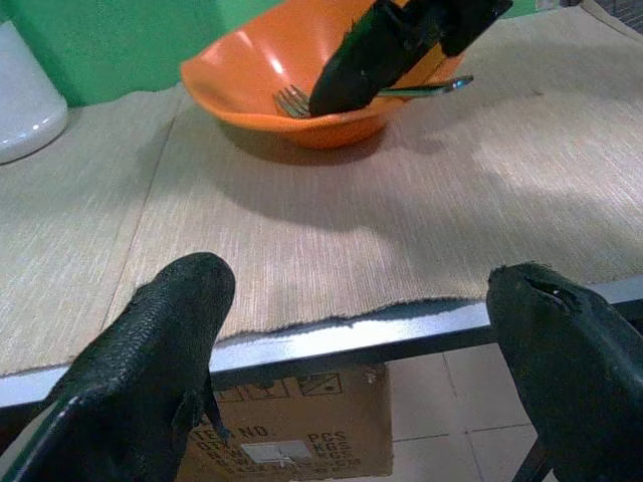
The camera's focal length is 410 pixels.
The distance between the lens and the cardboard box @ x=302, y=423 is 55.2cm.
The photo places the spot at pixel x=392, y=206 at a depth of 24.2cm.
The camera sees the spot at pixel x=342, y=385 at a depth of 47.5cm.
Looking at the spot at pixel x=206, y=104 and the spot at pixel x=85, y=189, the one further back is the spot at pixel x=85, y=189.
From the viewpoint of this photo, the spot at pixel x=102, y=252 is 25.6cm away.
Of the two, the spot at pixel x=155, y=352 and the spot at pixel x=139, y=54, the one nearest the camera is the spot at pixel x=155, y=352.
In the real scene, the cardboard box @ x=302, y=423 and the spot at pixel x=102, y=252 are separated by 39.7cm, point to point.
